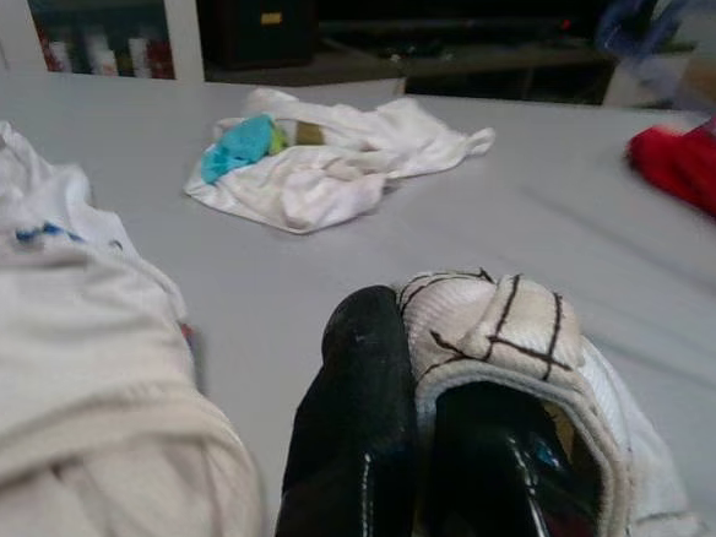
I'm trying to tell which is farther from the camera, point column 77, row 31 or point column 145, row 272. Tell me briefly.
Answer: Point column 77, row 31 is the farther one.
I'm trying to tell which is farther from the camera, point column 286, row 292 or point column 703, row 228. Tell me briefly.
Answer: Point column 703, row 228 is the farther one.
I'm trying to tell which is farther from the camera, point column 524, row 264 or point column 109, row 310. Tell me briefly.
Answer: Point column 524, row 264 is the farther one.
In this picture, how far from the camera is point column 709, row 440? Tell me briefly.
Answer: The camera is 9.8 in from point column 709, row 440.
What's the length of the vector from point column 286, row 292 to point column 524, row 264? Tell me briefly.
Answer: Close to 7.2 in.
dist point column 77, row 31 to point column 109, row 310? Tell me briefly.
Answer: That's roughly 44.6 in.
